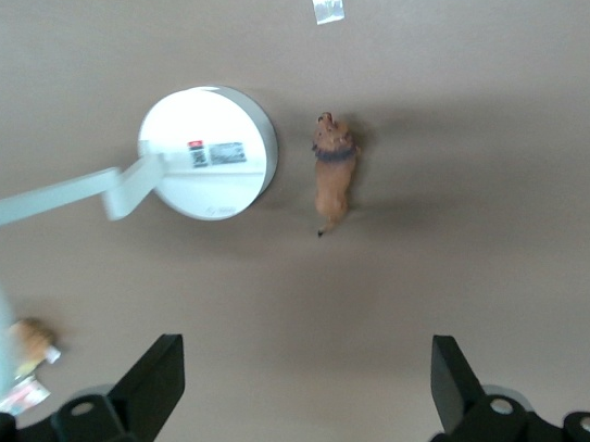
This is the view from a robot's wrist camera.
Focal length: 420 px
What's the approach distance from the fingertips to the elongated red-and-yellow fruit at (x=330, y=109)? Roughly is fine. The camera can't see the elongated red-and-yellow fruit from here.
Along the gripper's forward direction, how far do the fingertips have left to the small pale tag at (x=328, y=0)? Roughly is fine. About 8 inches, forward only.
